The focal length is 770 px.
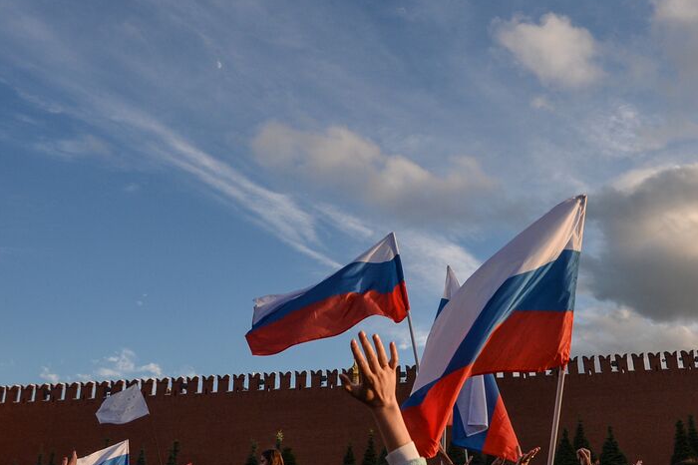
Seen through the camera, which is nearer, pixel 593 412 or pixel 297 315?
pixel 297 315

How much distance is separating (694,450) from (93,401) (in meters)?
27.5

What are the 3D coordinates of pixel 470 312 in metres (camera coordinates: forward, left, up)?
(5.84, -0.94, -0.62)

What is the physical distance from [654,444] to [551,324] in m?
28.3

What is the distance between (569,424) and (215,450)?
1585cm

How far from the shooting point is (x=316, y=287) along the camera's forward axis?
8.23 metres

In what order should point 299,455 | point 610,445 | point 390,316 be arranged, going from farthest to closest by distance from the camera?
1. point 299,455
2. point 610,445
3. point 390,316

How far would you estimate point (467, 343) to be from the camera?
567cm

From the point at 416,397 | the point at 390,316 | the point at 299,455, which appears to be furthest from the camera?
the point at 299,455

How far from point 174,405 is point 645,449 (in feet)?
70.3

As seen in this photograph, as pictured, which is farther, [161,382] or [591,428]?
[161,382]

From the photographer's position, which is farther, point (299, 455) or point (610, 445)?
point (299, 455)

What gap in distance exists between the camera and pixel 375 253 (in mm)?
8188

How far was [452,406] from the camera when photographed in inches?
208

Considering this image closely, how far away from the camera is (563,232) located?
5.95 metres

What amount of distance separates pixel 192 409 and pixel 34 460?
7913mm

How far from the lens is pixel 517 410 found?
3286 centimetres

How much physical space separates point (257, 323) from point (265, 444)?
91.7ft

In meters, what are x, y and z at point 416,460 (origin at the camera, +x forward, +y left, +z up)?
(2.59, -0.23, -0.78)

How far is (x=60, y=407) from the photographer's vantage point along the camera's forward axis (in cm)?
3880

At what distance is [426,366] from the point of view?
5669 mm

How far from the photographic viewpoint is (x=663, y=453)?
30.2 meters

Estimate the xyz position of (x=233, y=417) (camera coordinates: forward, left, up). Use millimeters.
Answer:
(35747, 5167, -8521)
